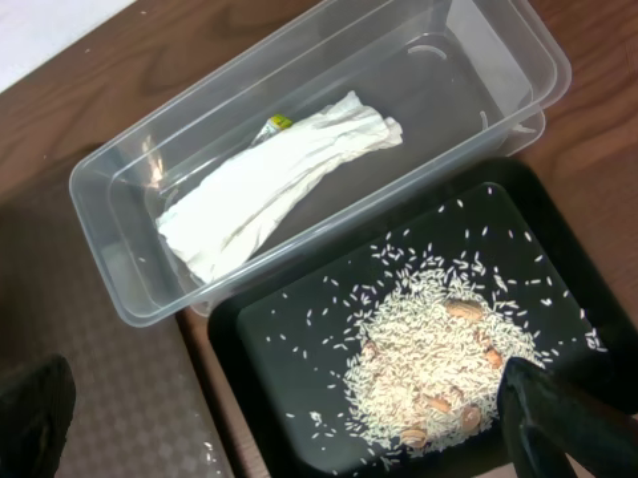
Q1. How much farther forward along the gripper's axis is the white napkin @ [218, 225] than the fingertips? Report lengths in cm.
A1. 25

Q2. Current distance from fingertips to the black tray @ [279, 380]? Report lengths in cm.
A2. 28

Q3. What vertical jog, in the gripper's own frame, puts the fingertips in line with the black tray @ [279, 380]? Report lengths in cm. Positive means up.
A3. -19

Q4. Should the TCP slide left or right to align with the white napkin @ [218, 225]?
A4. left

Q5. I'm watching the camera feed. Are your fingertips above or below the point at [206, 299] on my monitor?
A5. below

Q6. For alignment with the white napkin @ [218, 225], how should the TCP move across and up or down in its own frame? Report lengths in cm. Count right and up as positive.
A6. [-5, -7]

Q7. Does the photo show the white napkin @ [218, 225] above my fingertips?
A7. yes

